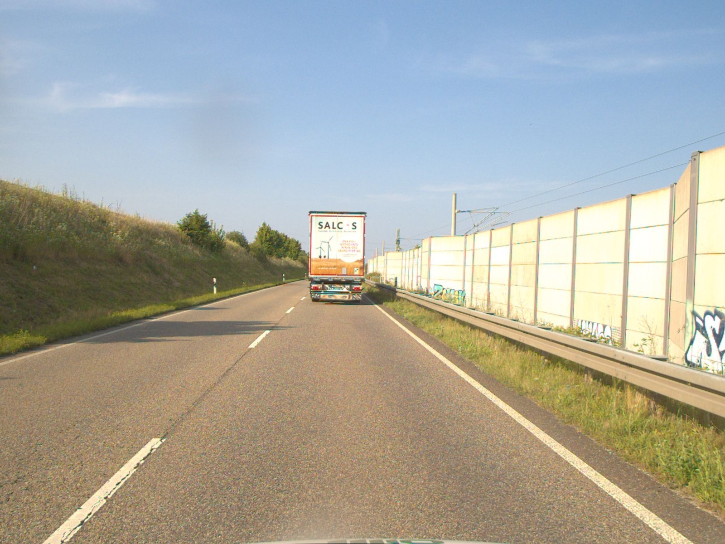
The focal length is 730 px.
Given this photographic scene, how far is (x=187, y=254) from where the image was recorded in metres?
58.1

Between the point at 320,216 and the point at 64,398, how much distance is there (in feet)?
79.0

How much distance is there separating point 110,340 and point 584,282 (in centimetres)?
1806

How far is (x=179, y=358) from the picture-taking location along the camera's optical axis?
1260 cm

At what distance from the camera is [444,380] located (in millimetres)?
10476

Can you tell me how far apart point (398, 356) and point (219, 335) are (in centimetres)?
556

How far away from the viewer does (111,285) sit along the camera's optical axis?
31.2m

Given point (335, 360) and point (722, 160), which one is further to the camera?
point (722, 160)

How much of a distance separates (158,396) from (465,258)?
4346 cm

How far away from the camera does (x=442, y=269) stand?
54321mm

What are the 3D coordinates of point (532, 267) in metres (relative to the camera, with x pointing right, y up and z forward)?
(7.93, 0.21, 34.40)

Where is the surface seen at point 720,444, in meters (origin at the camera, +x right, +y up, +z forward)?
(3.06, -1.40, 6.34)

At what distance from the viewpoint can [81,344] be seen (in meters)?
14.7

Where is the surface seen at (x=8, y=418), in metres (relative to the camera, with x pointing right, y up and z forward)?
(-3.63, -1.43, 7.43)

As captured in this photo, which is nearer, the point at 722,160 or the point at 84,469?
the point at 84,469

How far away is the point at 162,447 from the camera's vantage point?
633cm

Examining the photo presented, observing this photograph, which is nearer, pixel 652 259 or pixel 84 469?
pixel 84 469

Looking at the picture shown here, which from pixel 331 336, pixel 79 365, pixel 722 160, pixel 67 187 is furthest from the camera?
pixel 67 187

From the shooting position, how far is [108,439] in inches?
262

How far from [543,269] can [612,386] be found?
23.7 metres

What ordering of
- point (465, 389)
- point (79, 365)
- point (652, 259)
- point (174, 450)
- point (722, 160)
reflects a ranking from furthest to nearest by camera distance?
1. point (652, 259)
2. point (722, 160)
3. point (79, 365)
4. point (465, 389)
5. point (174, 450)

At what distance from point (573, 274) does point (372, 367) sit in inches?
728

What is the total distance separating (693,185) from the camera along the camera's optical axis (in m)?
15.5
